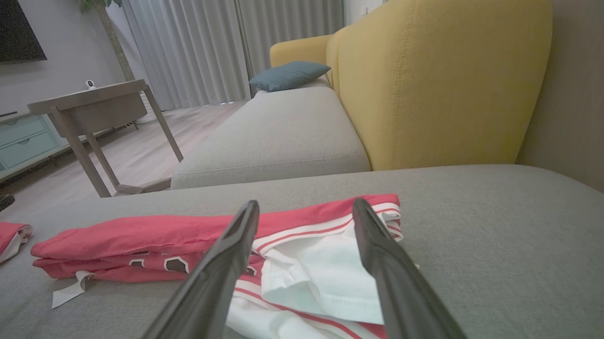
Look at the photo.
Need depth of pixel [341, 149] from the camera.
approximately 0.614 metres
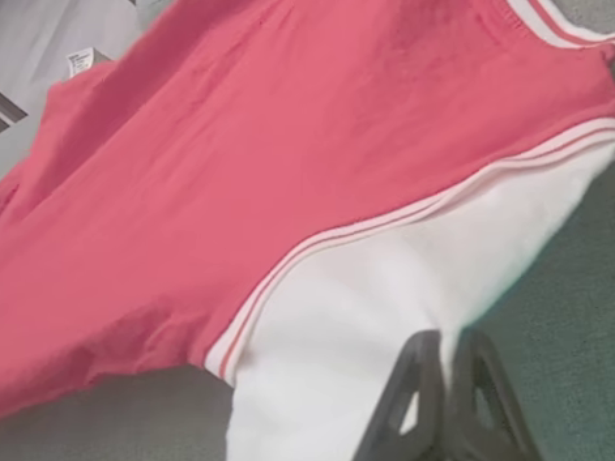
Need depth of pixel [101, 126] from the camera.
approximately 0.438 metres
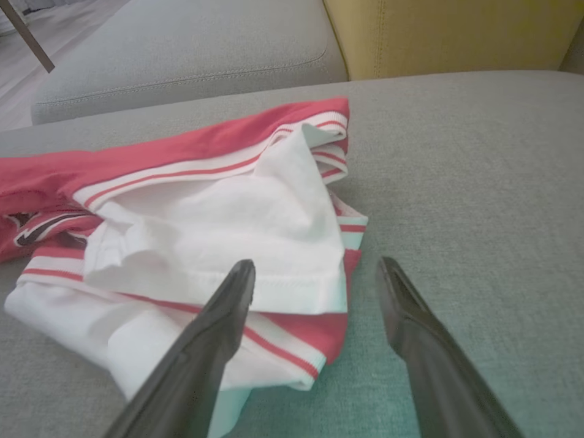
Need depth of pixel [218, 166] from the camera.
approximately 0.186 metres
